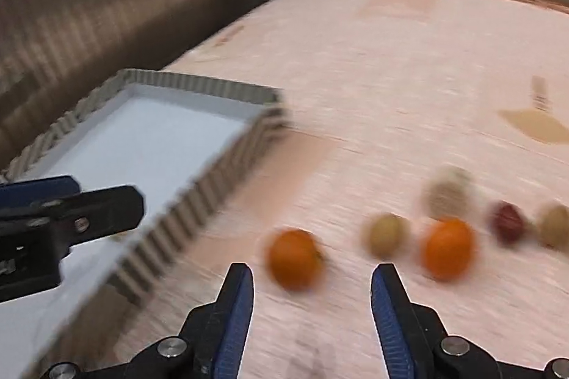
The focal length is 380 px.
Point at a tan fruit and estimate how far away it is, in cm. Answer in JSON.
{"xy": [385, 235], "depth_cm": 19.4}
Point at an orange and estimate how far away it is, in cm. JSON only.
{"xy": [294, 258], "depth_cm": 18.4}
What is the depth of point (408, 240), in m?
0.210
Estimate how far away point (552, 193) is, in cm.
21.3
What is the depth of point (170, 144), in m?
0.316
